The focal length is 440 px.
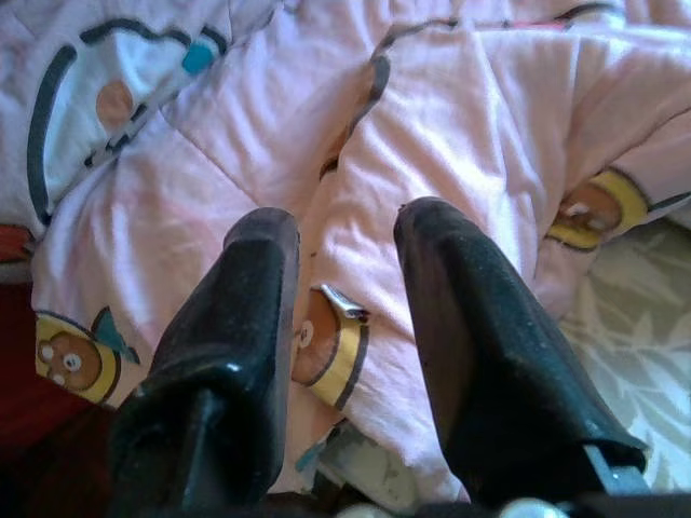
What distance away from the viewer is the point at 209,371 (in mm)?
63

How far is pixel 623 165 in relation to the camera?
9.82 inches

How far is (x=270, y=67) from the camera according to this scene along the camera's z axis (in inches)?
13.07

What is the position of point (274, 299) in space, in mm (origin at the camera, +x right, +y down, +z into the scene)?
(-10, 7, 65)

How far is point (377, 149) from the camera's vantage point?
0.768ft

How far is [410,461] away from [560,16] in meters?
0.363

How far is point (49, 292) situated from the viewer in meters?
0.317

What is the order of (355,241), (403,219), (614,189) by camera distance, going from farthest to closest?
(614,189) > (355,241) > (403,219)

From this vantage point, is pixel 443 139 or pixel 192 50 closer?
pixel 443 139

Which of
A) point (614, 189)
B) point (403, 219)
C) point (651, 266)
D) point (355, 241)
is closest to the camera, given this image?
point (403, 219)

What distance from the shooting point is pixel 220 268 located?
7.0cm

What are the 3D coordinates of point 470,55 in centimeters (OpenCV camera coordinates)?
(7.4, -11.6, 24.8)

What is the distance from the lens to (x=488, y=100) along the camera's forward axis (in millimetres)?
240

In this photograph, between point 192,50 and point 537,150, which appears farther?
point 192,50

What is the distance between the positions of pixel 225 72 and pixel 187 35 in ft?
0.123

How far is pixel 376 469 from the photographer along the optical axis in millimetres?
283

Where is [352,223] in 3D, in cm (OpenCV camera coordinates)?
(0.5, -1.6, 22.2)

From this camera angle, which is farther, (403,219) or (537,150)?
(537,150)

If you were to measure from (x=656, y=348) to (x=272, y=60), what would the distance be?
340mm

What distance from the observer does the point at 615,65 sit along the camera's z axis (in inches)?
9.65

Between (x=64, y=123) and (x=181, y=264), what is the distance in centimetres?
12.8

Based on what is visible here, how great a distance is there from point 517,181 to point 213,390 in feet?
0.752

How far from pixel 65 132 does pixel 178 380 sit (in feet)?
0.993
